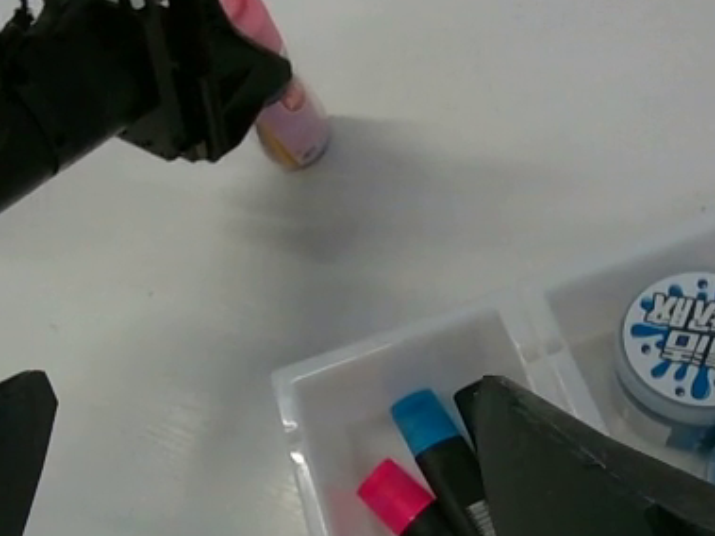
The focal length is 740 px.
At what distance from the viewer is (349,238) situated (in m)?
0.46

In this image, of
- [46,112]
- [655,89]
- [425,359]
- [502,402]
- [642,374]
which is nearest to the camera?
[502,402]

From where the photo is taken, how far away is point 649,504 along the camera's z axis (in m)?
0.08

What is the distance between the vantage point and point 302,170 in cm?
49.5

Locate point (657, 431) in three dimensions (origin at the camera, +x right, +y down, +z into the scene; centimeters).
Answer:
(14.3, 7.8, 36.4)

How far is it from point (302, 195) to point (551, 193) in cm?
15.5

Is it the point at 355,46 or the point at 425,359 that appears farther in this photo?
the point at 355,46

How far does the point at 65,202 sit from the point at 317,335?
0.24 meters

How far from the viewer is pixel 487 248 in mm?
435

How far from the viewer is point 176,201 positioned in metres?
0.52

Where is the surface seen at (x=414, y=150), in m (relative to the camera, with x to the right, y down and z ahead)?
(0.035, -0.074, 0.478)

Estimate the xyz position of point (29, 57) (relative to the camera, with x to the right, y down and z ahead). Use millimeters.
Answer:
(-127, -82, 278)

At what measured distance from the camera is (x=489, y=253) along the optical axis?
433 millimetres

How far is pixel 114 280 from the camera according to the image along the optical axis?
1.643 ft

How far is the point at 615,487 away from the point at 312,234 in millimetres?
390

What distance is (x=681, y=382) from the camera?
1.000 feet

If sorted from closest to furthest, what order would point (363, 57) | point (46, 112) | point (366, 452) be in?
point (46, 112), point (366, 452), point (363, 57)

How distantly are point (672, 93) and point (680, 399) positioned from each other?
21.5 cm

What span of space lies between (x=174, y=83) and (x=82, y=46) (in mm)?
48

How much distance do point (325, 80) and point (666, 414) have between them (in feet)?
1.06

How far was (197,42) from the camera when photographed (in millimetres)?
326

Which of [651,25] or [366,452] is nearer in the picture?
[366,452]
